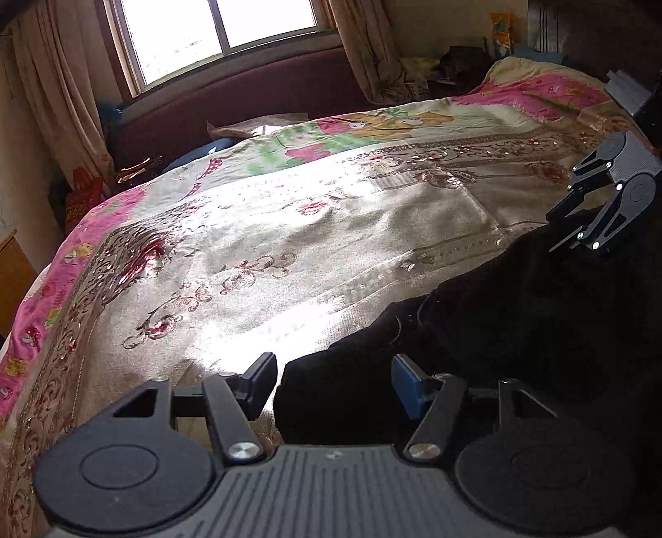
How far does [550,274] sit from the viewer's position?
0.24m

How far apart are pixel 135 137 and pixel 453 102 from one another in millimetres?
1835

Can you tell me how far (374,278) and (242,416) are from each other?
9.52 inches

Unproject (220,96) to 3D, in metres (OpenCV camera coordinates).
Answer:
(-0.695, -1.175, 1.537)

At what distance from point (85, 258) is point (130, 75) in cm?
182.6

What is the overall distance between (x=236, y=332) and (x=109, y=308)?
0.21 metres

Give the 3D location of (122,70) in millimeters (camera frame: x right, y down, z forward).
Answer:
(-1417, -1460, 1301)

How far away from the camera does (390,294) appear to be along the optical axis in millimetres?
283

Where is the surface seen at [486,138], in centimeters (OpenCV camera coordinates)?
(32.9, -32.4, 55.4)

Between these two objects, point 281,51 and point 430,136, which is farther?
point 281,51

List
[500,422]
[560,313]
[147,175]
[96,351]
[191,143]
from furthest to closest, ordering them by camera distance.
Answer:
[191,143] → [147,175] → [96,351] → [560,313] → [500,422]

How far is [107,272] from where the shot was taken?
45.1 centimetres

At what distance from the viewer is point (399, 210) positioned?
0.39 metres

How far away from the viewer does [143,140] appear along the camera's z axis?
1.53 meters

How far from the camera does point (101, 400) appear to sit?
217 mm

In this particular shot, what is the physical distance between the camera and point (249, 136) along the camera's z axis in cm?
143.3

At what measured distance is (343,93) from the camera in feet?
5.49

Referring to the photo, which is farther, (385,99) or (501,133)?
(385,99)

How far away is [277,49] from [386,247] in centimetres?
194.3

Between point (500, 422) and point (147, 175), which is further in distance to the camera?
point (147, 175)

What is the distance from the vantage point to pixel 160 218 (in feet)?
1.80

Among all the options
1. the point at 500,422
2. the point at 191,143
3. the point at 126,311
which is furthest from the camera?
the point at 191,143

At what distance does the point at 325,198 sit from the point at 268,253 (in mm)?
142
